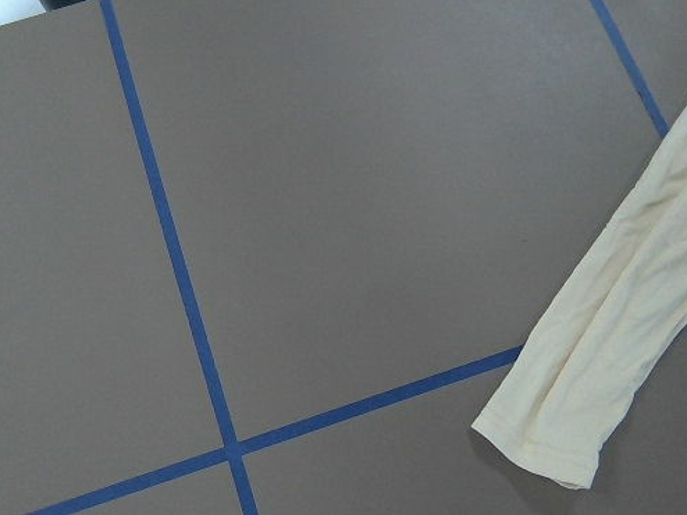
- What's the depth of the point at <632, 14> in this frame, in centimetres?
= 56.6
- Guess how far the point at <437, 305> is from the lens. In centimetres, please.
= 48.7
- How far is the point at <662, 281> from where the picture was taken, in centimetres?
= 48.5
